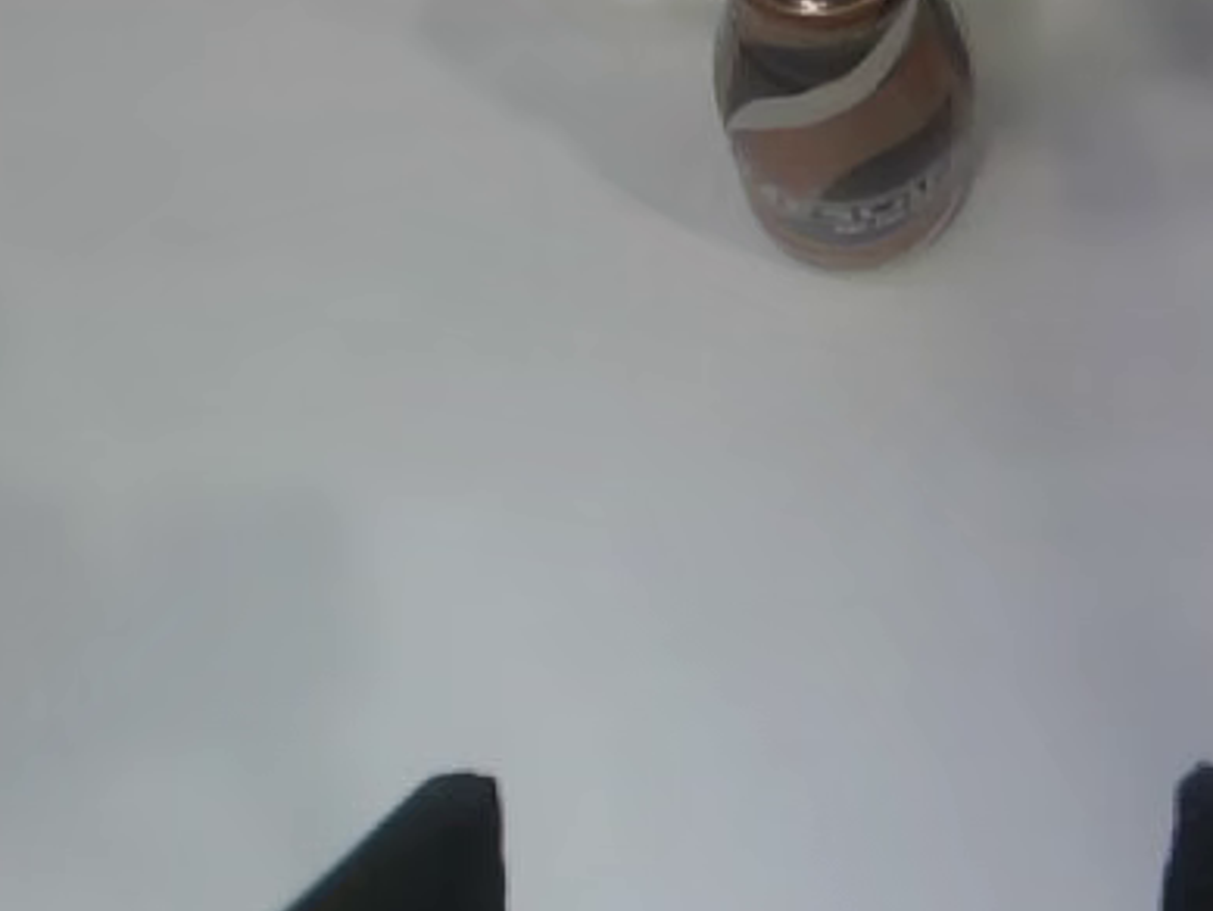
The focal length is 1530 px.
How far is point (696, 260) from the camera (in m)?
0.41
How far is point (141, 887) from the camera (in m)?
0.39
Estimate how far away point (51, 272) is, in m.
0.42
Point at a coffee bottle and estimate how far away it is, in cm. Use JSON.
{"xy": [846, 48], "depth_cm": 28.3}
